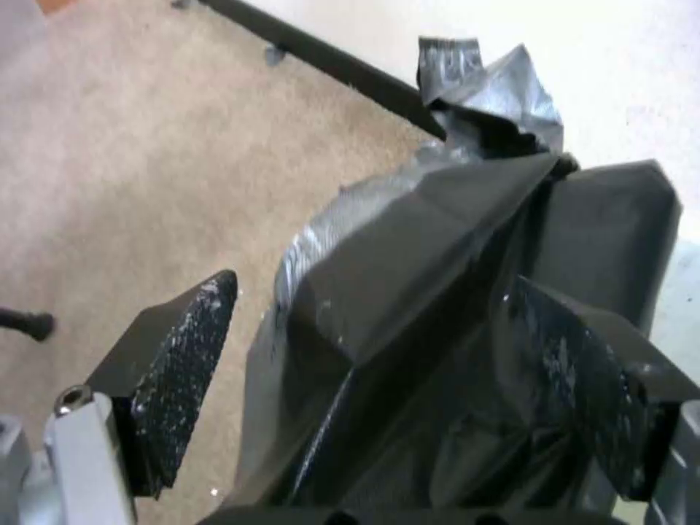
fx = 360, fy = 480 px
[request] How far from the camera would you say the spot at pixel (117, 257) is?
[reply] 61.2cm
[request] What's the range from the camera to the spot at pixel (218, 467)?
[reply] 43.8cm
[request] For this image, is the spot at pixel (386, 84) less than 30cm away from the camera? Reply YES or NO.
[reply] NO
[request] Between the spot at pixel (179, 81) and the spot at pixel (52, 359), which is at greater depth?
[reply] The spot at pixel (179, 81)
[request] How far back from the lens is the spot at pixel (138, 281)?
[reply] 58.3cm
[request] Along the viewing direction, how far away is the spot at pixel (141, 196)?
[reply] 67.3cm
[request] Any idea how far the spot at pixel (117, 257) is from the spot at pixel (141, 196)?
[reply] 10.7cm
